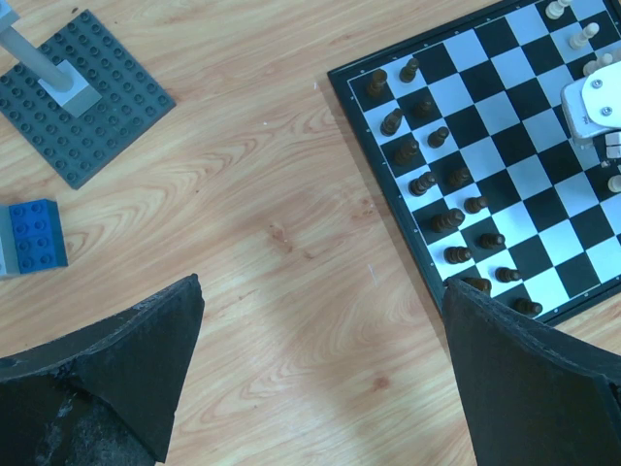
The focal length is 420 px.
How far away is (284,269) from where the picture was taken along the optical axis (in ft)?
1.348

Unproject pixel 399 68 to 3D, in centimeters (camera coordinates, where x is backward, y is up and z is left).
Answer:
(-41.3, 16.3, -8.8)

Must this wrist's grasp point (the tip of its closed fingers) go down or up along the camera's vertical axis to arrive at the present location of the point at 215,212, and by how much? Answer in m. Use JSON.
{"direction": "up", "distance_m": 0.039}

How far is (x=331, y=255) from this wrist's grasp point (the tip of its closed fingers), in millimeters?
265

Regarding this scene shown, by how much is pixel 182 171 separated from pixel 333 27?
0.703 ft

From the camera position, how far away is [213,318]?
0.404 meters

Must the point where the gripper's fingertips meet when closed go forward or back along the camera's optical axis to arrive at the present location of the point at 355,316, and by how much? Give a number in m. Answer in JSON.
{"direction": "forward", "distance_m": 0.259}

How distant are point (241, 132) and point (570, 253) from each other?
346mm

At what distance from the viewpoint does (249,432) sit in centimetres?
39.5

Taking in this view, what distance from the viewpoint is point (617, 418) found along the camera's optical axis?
2.35 inches

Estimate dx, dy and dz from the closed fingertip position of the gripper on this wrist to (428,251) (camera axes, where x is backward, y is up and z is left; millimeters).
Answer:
(-247, 1, -108)

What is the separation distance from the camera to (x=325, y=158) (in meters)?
0.423

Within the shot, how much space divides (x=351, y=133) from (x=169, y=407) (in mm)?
352

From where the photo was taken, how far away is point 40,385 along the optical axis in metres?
0.065

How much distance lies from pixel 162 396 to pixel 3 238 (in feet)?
1.135

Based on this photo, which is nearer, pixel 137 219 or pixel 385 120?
pixel 385 120

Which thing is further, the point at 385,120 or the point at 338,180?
the point at 338,180

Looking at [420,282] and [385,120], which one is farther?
[420,282]

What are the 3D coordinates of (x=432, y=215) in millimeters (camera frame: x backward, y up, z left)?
(-399, 17, -117)

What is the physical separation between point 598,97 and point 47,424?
1.031 ft

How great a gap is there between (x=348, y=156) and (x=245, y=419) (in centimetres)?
27.4

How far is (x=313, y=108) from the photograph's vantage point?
1.402 ft

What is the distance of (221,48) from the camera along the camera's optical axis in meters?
0.430

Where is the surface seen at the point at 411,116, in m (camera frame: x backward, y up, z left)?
(-0.408, 0.114, -0.099)

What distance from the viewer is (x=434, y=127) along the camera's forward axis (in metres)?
0.408
